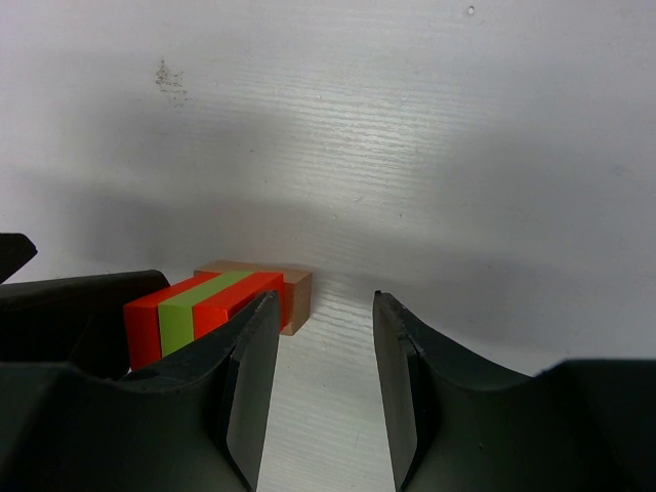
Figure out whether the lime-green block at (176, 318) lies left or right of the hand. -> left
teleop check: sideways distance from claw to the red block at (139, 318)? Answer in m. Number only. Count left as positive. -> 0.063
